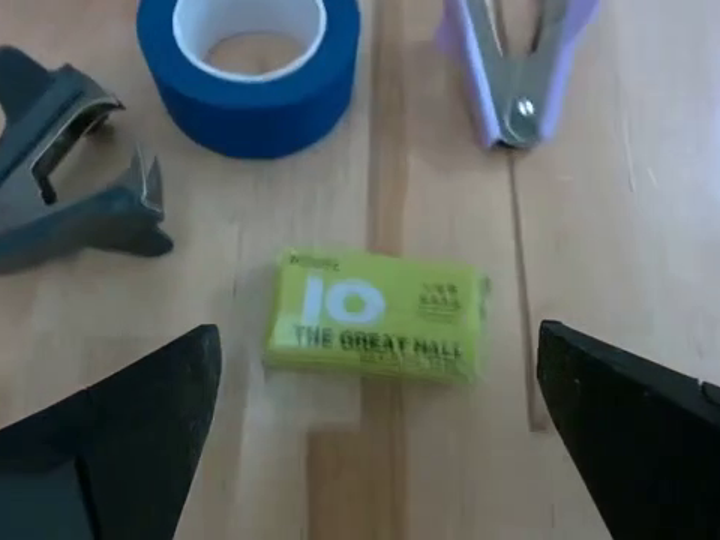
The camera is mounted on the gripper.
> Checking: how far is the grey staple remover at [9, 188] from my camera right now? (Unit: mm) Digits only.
112
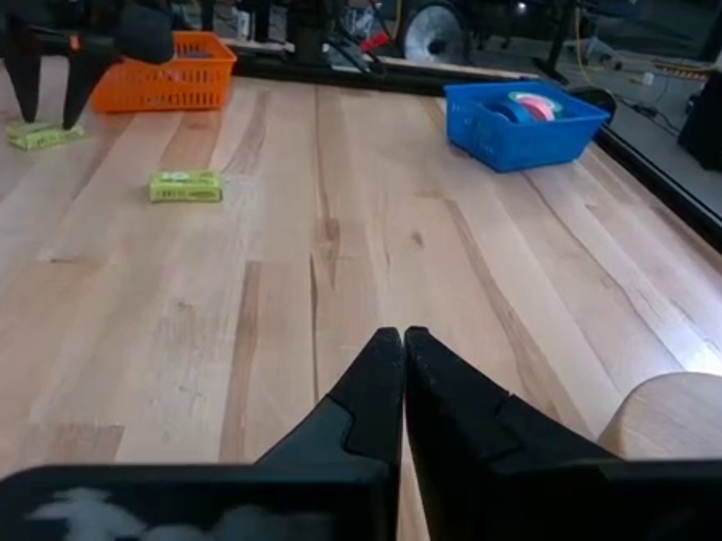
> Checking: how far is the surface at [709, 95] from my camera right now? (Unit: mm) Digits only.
3075
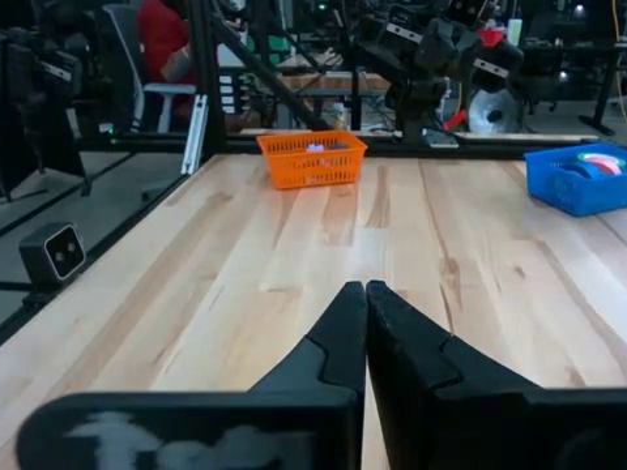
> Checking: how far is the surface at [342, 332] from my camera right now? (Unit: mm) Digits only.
76
